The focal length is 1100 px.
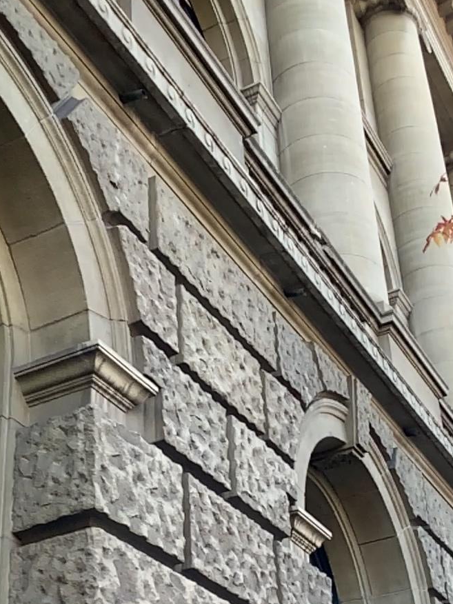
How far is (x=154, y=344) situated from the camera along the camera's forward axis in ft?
15.8

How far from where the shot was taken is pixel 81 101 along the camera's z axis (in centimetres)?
495

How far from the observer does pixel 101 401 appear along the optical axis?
434 centimetres

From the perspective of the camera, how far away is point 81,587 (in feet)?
12.5

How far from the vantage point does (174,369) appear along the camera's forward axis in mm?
4916

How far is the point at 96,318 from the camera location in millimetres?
4549

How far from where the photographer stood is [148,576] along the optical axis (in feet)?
13.6
